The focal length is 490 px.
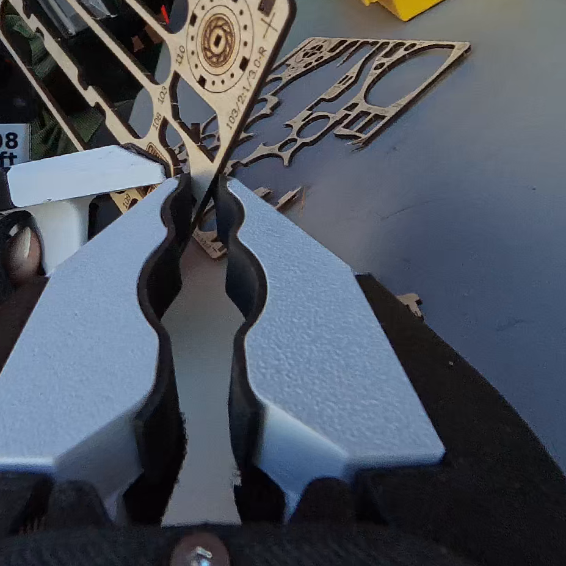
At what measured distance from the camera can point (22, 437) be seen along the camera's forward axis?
6.5cm

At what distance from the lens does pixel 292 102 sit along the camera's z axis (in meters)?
0.339

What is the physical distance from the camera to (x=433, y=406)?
3.05 inches

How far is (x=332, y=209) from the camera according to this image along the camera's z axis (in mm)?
248

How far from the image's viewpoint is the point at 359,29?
37.0cm

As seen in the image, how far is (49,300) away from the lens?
0.085m

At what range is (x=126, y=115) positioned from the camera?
21.82 inches

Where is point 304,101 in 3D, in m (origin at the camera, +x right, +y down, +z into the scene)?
(0.013, -0.128, 0.333)

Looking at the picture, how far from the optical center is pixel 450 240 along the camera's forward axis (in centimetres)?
20.3

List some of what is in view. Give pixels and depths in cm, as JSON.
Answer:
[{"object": "spent sheet", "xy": [340, 94], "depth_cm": 31.4}]
